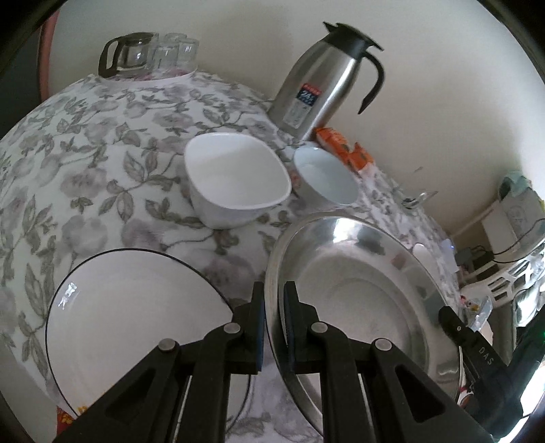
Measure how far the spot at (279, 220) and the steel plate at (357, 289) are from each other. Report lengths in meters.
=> 0.135 m
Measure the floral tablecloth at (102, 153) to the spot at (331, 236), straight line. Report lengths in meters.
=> 0.309 m
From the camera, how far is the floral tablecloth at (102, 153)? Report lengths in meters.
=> 0.199 m
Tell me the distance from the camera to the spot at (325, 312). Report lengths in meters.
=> 0.156 m
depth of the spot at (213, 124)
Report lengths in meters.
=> 0.318 m
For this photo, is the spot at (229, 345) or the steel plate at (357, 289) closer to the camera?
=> the spot at (229, 345)
